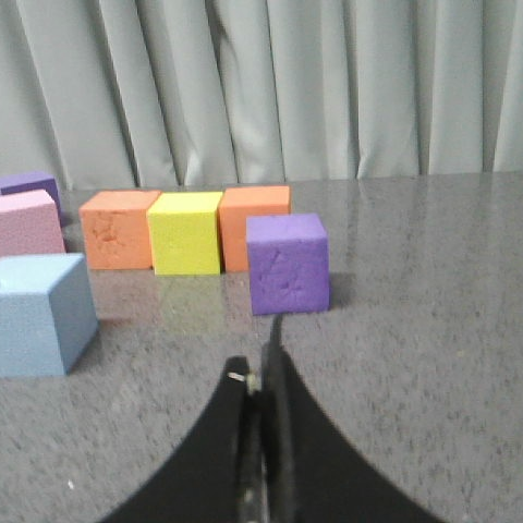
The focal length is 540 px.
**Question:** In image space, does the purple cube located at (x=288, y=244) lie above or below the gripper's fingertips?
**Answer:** above

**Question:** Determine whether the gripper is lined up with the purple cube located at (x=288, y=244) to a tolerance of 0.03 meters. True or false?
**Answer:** false

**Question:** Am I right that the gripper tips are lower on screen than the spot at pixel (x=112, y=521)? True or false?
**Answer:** false

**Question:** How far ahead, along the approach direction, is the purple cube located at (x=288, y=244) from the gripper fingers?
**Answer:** 25.9 centimeters

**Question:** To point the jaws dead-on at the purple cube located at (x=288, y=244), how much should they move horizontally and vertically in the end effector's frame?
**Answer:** right by 2.3 centimeters and down by 6.0 centimeters

